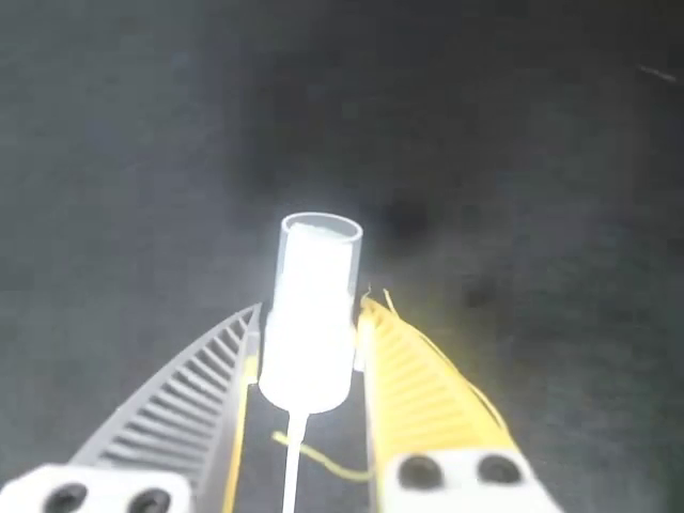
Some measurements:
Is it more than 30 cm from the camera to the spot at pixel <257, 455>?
nope

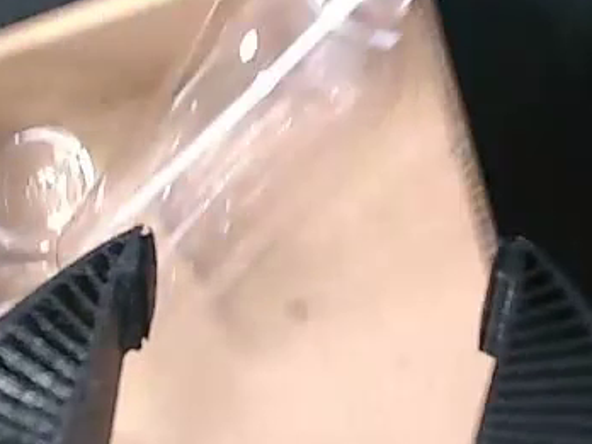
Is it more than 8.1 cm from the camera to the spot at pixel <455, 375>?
yep

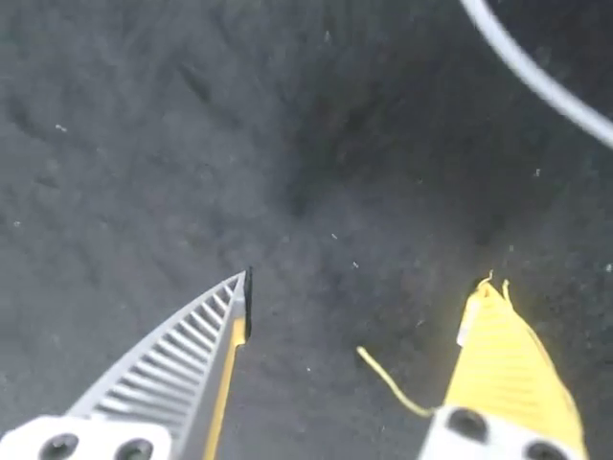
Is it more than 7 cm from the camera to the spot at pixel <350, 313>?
yep

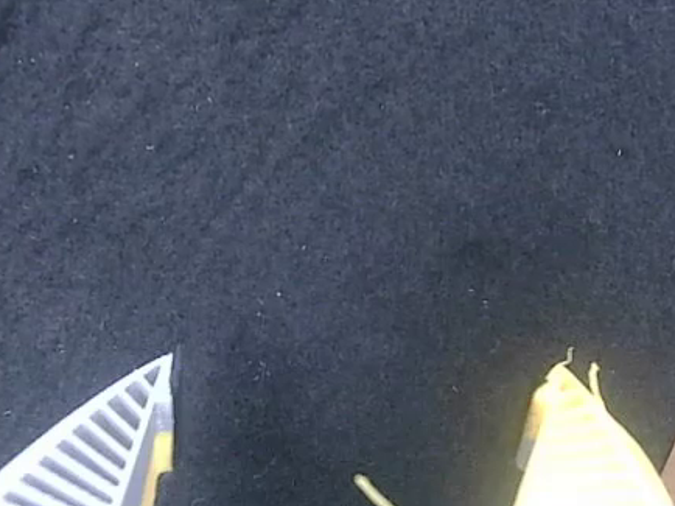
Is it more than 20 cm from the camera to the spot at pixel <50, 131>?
nope

